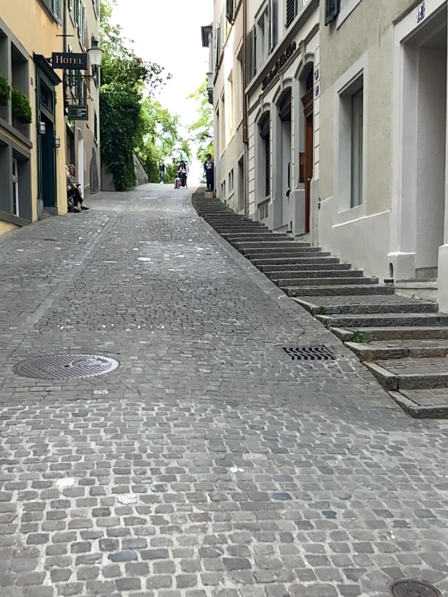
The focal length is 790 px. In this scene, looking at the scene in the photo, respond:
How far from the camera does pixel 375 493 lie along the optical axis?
3669mm

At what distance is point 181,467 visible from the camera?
385cm

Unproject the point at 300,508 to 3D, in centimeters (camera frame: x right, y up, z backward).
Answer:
(34, -92, -344)

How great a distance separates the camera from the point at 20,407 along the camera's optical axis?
457 centimetres

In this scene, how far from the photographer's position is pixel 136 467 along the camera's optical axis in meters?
3.82

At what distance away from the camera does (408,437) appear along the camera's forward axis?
456 centimetres

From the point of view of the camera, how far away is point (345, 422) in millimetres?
4730

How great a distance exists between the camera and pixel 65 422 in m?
4.38

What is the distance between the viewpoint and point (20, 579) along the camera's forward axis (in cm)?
277

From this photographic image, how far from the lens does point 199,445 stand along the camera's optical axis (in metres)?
4.18
